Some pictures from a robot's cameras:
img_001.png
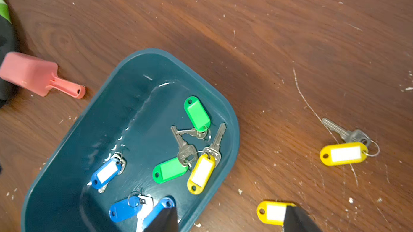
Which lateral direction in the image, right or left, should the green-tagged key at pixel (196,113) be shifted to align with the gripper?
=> right
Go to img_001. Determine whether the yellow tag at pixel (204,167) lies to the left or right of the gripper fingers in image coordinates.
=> left
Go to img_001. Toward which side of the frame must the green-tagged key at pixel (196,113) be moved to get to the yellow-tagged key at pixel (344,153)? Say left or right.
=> right
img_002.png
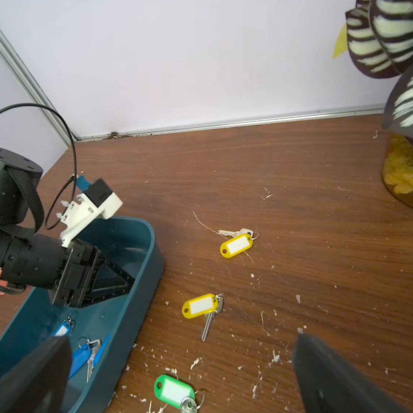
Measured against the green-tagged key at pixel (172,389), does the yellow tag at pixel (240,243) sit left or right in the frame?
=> right
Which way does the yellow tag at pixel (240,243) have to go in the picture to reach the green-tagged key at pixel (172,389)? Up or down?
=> down
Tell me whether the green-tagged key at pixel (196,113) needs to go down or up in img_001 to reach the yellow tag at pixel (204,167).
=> down
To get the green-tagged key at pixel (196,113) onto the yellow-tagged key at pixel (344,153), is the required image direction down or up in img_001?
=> down
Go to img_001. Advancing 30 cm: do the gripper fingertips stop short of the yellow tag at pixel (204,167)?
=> no
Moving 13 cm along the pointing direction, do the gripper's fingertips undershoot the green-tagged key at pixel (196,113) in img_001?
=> yes
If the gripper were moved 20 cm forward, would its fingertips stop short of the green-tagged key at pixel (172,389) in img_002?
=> no
